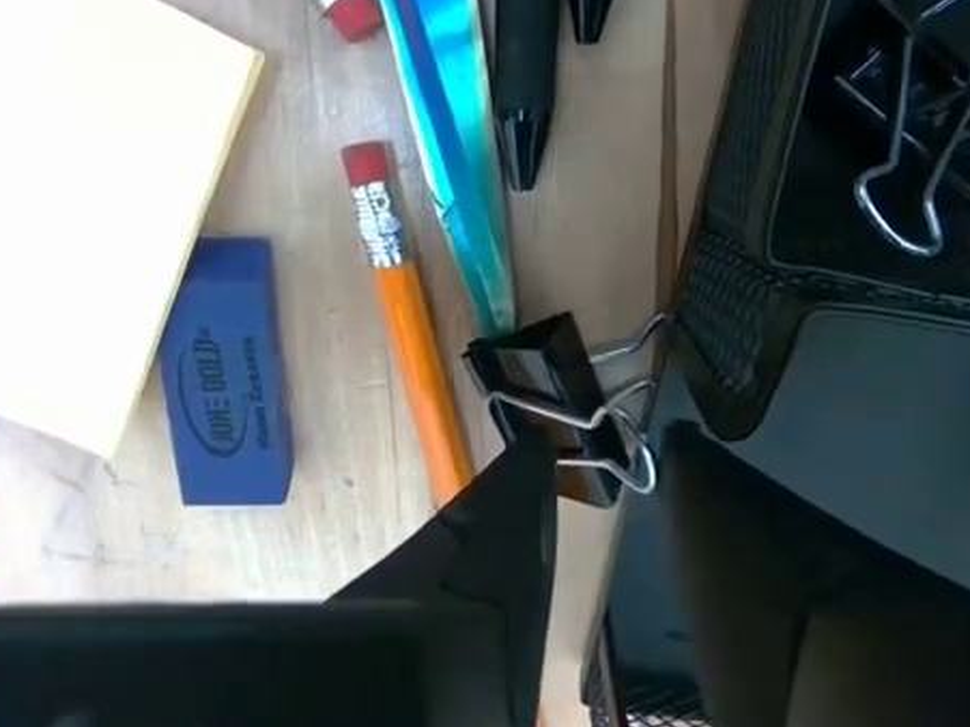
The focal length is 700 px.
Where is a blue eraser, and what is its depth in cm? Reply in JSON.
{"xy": [220, 401], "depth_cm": 12.0}
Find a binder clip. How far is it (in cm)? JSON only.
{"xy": [897, 143], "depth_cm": 10.8}
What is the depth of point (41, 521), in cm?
14.2
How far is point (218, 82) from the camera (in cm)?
10.8
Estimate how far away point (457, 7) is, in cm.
10.1
